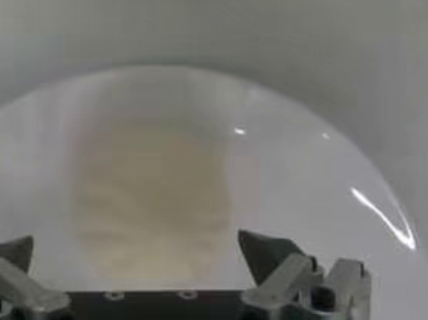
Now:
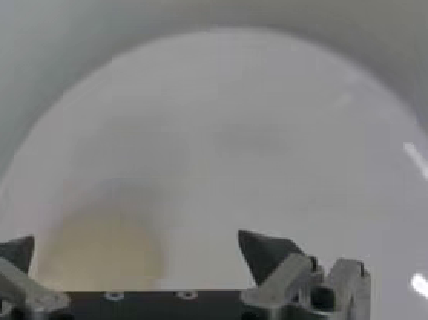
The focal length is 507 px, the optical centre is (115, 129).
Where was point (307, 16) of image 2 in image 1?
[204, 41]
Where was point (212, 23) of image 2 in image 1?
[92, 67]
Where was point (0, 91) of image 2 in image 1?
out of view
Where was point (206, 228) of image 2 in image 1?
hidden
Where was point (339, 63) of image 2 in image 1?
[250, 91]
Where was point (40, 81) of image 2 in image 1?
out of view
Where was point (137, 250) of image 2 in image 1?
out of view
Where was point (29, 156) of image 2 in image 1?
out of view
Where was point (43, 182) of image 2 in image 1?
out of view
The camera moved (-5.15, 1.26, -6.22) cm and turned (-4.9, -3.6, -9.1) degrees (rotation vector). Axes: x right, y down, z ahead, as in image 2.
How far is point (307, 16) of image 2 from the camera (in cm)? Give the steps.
Match in image 1: (204, 41)
Lens distortion: small
Corrected for the turn = (204, 41) rotated by (4.9, 3.6, 9.1) degrees = (256, 13)
Shift in x = 256 − 307 = -51 px
Pixels from centre = 256 − 115 = 141 px
Depth = (focal length × move right − pixels from centre × move ahead) / shift = (507 × (-5.15) − 141 × (-6.22)) / (-51) = (-2611.05 − (-877.02)) / (-51) = -1734.03 / (-51) = 34.0 cm
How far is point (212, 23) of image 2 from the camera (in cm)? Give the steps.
Match in image 1: (92, 67)
Lens distortion: small
Corrected for the turn = (92, 67) rotated by (4.9, 3.6, 9.1) degrees = (137, 22)
Shift in x = 137 − 212 = -75 px
Pixels from centre = 137 − 115 = 22 px
Depth = (focal length × move right − pixels from centre × move ahead) / shift = (507 × (-5.15) − 22 × (-6.22)) / (-75) = (-2611.05 − (-136.84)) / (-75) = -2474.21 / (-75) = 33.0 cm
